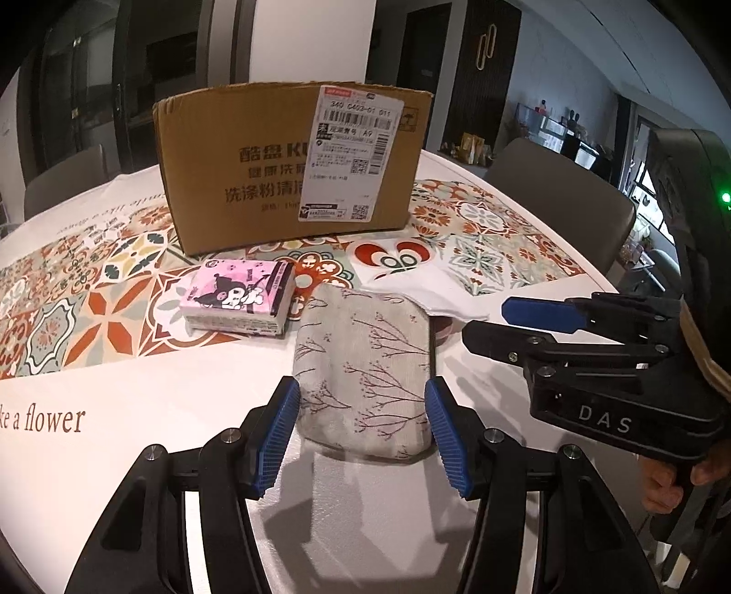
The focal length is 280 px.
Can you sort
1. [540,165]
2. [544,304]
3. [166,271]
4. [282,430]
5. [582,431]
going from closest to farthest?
1. [582,431]
2. [282,430]
3. [544,304]
4. [166,271]
5. [540,165]

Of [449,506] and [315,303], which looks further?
[315,303]

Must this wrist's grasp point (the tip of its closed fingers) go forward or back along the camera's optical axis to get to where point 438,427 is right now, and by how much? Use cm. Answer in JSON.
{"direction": "back", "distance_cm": 3.3}

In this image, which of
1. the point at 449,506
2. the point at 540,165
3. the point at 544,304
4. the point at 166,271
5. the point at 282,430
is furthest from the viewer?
the point at 540,165

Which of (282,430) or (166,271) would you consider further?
(166,271)

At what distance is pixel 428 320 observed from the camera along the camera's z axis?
0.174 m

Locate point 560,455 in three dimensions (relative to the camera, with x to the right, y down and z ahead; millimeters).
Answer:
(59, 43, 60)

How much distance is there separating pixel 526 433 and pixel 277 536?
157mm

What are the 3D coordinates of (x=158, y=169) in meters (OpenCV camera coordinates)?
(-0.460, -0.319, 0.452)

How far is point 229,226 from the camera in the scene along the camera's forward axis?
22.4cm

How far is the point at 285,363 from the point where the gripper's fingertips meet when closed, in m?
0.060

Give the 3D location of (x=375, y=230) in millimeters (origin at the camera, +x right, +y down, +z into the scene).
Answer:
(14, -87, 295)

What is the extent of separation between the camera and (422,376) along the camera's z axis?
6.00 inches

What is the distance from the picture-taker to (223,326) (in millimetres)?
170

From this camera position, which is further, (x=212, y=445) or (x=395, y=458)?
(x=395, y=458)

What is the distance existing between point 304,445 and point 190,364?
0.091m

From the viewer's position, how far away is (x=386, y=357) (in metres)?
0.153

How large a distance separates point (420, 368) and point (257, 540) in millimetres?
128

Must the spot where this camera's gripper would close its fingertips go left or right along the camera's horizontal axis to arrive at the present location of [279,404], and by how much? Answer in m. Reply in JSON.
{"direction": "left", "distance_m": 0.031}

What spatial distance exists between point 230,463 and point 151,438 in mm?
103

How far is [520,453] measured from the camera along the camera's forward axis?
0.214 ft

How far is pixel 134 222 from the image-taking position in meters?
0.279

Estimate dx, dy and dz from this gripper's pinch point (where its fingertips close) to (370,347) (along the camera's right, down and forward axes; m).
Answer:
(0.005, -0.015, 0.024)

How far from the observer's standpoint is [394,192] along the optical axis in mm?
261

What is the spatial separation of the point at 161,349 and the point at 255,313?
0.081 m

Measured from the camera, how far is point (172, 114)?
13.3cm

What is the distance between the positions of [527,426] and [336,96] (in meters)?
0.277
